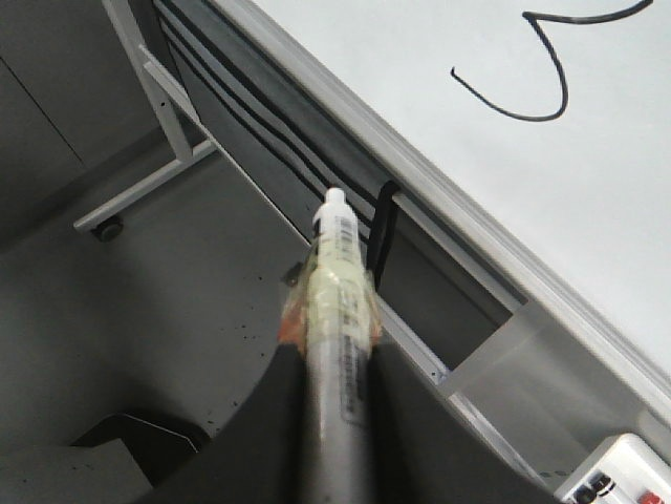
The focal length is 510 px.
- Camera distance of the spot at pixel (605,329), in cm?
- 26.5 cm
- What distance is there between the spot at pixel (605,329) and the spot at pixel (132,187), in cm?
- 106.8 cm
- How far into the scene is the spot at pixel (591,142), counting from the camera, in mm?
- 244 mm
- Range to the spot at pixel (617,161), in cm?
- 23.9 cm
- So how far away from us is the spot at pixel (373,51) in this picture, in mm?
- 308 mm
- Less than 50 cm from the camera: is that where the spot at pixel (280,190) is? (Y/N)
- N
